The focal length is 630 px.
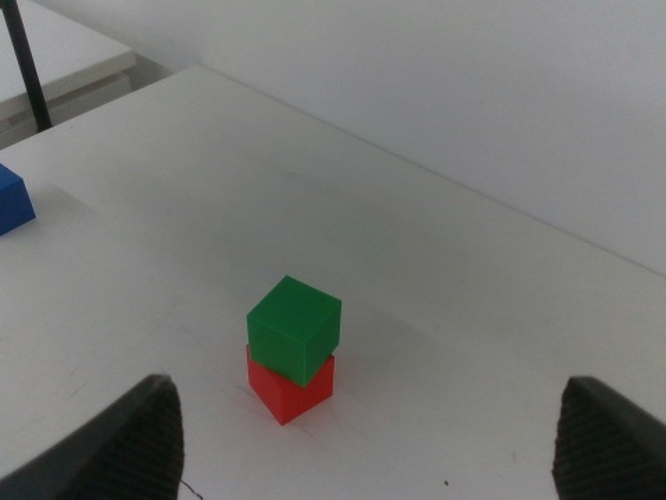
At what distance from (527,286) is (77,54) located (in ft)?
2.383

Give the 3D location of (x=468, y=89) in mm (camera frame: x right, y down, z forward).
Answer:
(144, -171, 670)

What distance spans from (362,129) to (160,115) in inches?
10.33

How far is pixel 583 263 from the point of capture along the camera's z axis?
25.28 inches

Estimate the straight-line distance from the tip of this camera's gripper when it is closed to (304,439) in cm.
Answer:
38.9

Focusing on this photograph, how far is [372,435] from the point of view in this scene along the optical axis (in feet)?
1.620

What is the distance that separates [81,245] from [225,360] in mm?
213

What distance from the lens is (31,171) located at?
725 millimetres

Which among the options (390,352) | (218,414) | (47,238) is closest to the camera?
(218,414)

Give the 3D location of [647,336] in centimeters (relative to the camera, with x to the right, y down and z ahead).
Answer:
(29.0, 8.0, 58.0)

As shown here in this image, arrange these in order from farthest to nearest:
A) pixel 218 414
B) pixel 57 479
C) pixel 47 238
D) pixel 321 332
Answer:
pixel 47 238, pixel 218 414, pixel 321 332, pixel 57 479

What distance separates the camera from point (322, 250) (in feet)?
2.115

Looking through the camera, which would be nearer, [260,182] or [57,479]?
[57,479]

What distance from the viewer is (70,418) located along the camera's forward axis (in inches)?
19.49

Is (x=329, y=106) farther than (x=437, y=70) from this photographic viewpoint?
Yes

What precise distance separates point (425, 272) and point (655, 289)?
227 millimetres

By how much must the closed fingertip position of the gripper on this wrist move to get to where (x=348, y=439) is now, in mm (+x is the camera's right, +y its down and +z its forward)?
(5, 116, 372)

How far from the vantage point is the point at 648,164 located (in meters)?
0.588

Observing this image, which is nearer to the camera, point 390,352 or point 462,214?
point 390,352

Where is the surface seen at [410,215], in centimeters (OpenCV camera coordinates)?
(8.5, -3.7, 68.7)

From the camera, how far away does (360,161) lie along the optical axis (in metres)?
0.757

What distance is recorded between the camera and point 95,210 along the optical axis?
0.677m

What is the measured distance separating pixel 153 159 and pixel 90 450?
2.296 ft

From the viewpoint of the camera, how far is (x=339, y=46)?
755 millimetres

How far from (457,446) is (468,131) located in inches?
14.06

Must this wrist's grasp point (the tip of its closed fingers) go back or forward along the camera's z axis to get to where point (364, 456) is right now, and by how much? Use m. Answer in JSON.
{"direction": "forward", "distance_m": 0.362}

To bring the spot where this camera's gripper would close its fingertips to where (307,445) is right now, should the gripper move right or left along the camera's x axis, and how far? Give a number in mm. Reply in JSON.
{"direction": "left", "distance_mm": 27}
